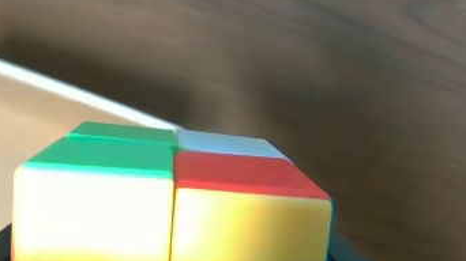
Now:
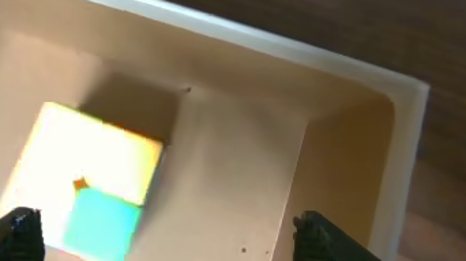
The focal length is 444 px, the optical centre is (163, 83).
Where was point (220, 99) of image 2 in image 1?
hidden
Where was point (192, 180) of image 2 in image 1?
hidden
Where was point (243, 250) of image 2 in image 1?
hidden
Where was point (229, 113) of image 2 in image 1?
hidden
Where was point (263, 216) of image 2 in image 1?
hidden
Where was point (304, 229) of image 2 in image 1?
on the gripper
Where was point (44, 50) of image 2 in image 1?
out of view
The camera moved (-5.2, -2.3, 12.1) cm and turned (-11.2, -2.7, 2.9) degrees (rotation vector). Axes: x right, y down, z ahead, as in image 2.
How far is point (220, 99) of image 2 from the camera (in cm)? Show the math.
Same point in image 1: hidden, so can't triangulate
Estimated depth ≈ 21.9 cm
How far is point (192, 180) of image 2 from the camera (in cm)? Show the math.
Same point in image 1: hidden, so can't triangulate
Estimated depth ≈ 21.3 cm
